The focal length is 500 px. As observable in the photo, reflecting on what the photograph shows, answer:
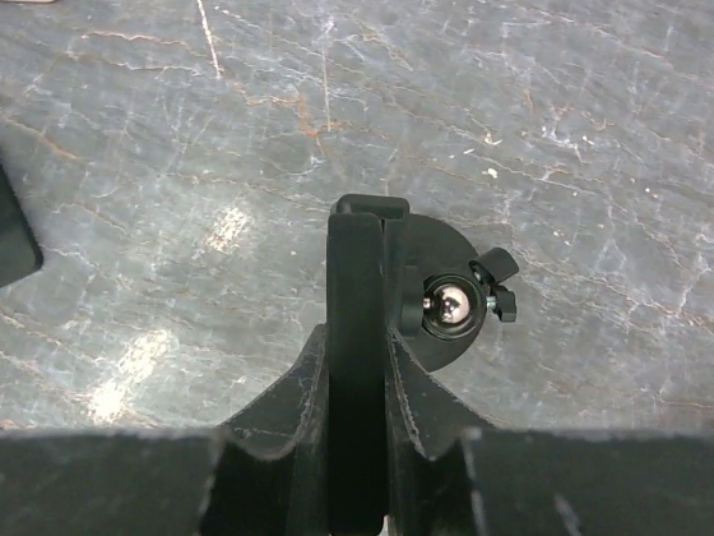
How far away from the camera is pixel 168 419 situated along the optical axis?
0.351m

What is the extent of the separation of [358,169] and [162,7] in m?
0.187

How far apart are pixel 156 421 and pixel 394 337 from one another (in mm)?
282

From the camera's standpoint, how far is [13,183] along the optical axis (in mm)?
357

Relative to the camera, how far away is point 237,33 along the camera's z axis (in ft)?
1.191

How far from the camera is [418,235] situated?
0.353 metres

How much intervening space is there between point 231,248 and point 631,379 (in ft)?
0.997

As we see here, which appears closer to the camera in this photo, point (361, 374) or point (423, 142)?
point (361, 374)

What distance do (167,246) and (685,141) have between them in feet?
1.273

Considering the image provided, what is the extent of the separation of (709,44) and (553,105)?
131 mm

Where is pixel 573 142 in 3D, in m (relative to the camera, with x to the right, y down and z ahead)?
(0.159, -0.093, 0.363)

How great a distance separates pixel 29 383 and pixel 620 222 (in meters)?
0.438

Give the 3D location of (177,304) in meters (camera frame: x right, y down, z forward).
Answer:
(-0.126, 0.026, 0.354)

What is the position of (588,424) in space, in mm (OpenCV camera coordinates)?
(167, 113, 354)

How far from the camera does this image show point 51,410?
0.350 meters

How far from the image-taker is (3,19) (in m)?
0.362

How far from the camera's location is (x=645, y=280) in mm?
359

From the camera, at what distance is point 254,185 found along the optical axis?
1.176ft

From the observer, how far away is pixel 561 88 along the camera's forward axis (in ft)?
1.195
